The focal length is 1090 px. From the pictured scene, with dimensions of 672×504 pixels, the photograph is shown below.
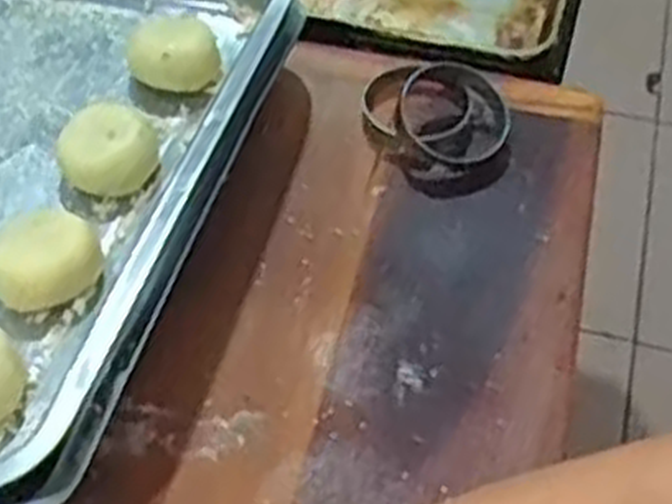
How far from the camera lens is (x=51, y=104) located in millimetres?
629

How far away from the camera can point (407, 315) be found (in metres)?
0.582

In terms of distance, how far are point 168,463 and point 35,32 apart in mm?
297

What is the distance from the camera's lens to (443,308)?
585 millimetres

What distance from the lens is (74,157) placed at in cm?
56.6

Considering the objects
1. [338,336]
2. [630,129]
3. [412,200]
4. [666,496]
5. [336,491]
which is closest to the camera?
[666,496]

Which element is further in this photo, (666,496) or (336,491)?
(336,491)

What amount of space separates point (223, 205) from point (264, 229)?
2.7 centimetres

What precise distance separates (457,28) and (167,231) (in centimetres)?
33.4

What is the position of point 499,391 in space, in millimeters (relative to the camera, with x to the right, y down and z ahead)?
(82, 69, 551)

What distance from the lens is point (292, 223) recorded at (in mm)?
624

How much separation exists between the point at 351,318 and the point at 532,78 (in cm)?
21.5

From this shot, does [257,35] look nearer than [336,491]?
No

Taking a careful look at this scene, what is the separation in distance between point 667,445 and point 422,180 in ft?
0.965

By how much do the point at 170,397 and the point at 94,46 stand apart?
0.238m

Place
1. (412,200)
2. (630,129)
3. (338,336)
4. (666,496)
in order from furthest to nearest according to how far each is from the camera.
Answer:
(630,129)
(412,200)
(338,336)
(666,496)

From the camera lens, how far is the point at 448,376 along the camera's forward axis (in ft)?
1.830

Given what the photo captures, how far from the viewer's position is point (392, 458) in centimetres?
53.2

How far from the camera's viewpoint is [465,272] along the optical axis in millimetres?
604

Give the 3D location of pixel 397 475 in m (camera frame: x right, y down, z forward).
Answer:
(0.029, 0.106, 0.525)

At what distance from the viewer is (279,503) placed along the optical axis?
51.4cm

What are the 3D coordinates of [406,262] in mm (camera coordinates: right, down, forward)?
(39, 6, 608)

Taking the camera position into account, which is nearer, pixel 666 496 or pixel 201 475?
pixel 666 496
